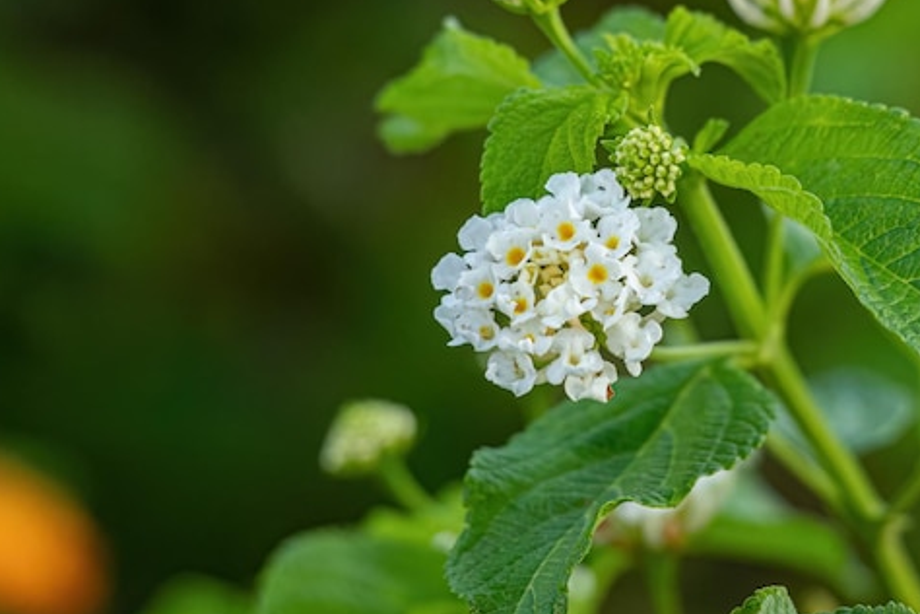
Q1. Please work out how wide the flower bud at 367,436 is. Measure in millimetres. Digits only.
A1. 9

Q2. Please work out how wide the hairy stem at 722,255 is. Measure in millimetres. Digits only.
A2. 4

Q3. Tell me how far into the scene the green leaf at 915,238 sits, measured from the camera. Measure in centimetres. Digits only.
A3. 27.7

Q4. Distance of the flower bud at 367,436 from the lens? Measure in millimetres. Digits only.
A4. 346

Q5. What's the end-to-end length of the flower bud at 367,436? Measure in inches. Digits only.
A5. 0.5

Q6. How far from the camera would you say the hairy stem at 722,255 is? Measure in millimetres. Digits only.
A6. 298

